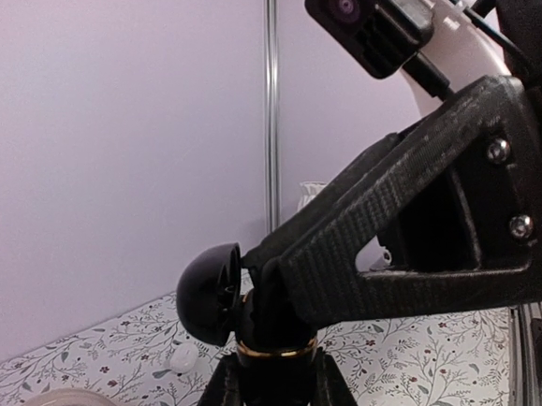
Which is farther away in this picture, the black charging case near column 277, row 385 or the small white oval case near column 183, row 358?
Answer:
the small white oval case
Compare the depth of the surface at column 79, row 166 and the surface at column 300, row 72. Which is farther?
Answer:
the surface at column 300, row 72
How far away from the viewer does the surface at column 68, row 209 sit, in millimeters?
Answer:
502 mm
Distance from the black charging case near column 277, row 385 to the surface at column 79, row 166, in millimeters?
Answer:
573 mm
What is the true 3D distance from the surface at column 36, row 203 to the small white oval case near column 183, row 358, in millimeters?
Answer:
361 mm
what's the gap in depth from the surface at column 537, row 254 to the surface at column 36, row 203
Answer in millimeters.
Answer:
387 mm
The surface at column 124, row 254: more than 410 mm from the lens or not? True or false?
Answer:
true
Distance of the surface at column 95, row 179 from camera < 300 mm? True or false?
Answer:
false
